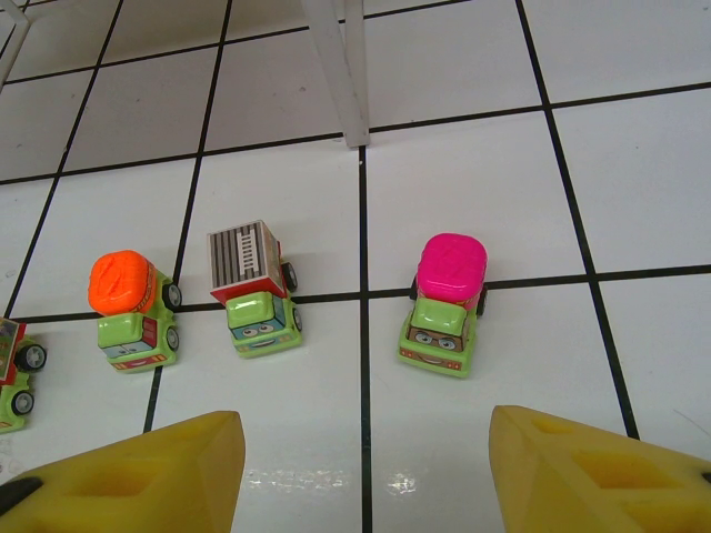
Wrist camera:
If the robot collected items in top-down order as shown in the photo, which of the magenta-topped truck at 448,302 or the white shelf leg at 339,67 would be collected earlier?
The white shelf leg.
If someone named the wrong side of the magenta-topped truck at 448,302 for the white shelf leg at 339,67 from the camera's view, which side would a correction say: right or left?
Left.
With only rightward moves allowed in the camera's view, which of the magenta-topped truck at 448,302 or the white shelf leg at 339,67 should be moved to close the gap between them?
The white shelf leg.
